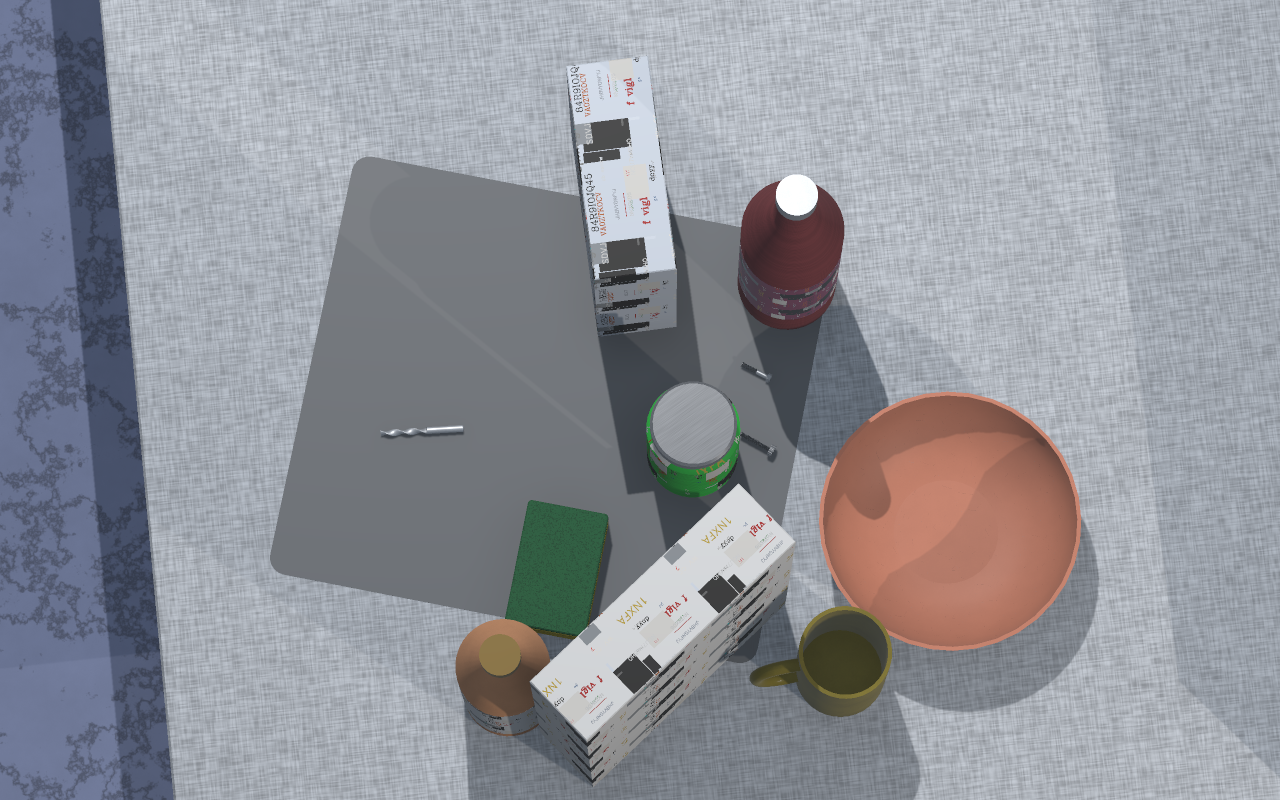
Prompt: The bottle seen at column 501, row 675 — depth?
1: 7.65 m
2: 3.54 m
Response: 2

Prompt: Quick one: depth of the box seen at column 664, row 635?
1: 1.04 m
2: 3.44 m
3: 6.26 m
4: 1.89 m
Response: 2

Prompt: How far is the mug seen at column 835, row 662 from me, looking through this camera?
1: 1.15 m
2: 0.63 m
3: 3.74 m
4: 2.07 m
Response: 3

Prompt: What distance separates the spot at pixel column 1199, row 74 from the mug seen at column 835, row 662?
1: 0.76 m
2: 0.38 m
3: 0.27 m
4: 0.54 m
Response: 4

Prompt: Judging by depth only, is the spot at pixel column 652, row 345 nearer to the viewer than the spot at pixel column 141, row 537?
1: Yes
2: No
Response: 1

Prompt: How far away from the viewer does the spot at pixel column 684, row 561 sit?
1: 8.17 m
2: 3.45 m
3: 5.31 m
Response: 2

